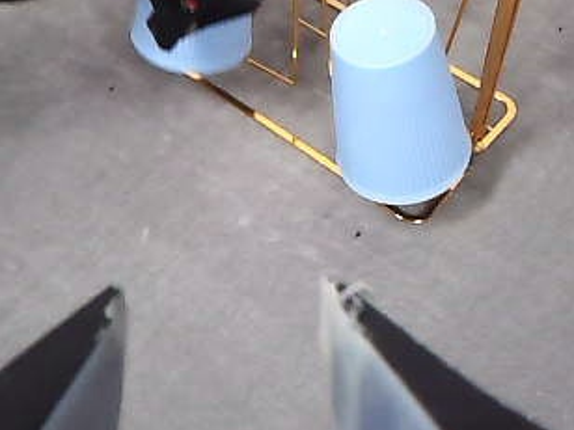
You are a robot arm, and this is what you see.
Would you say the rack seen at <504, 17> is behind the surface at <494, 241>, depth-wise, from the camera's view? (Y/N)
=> N
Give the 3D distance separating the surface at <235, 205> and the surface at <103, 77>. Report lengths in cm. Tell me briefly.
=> My estimate is 15.1 cm.
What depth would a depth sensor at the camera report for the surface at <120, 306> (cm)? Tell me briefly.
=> Somewhere near 13.0 cm.
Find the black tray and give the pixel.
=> I can't see the black tray here.
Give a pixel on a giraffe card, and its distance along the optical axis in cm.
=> No giraffe card in view, so I can't say.
